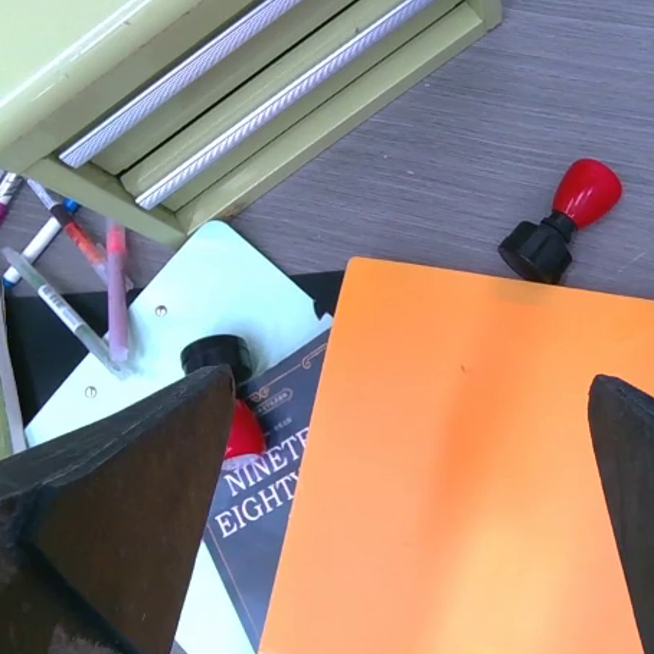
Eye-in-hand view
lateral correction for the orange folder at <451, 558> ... Right
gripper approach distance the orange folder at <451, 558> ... 0.031 m
